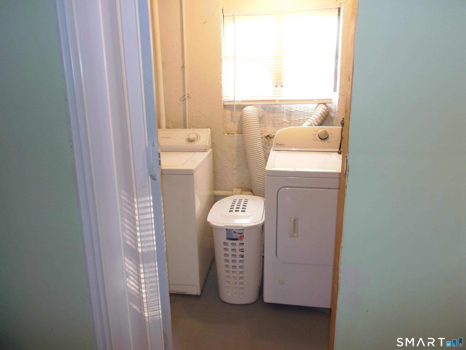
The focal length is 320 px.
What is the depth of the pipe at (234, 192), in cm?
274.0
